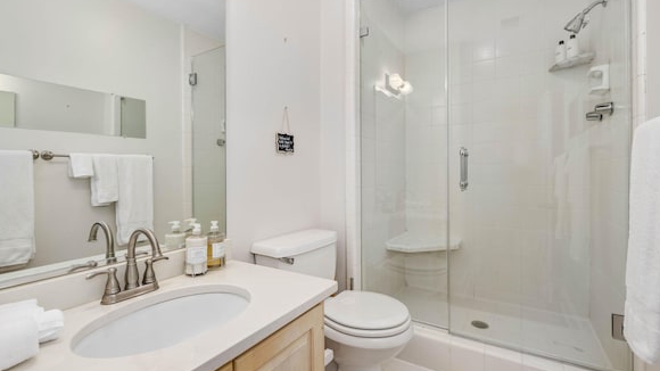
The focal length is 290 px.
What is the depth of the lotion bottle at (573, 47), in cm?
183.0
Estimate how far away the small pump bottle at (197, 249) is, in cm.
103.4
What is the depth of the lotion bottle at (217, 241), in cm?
111.1
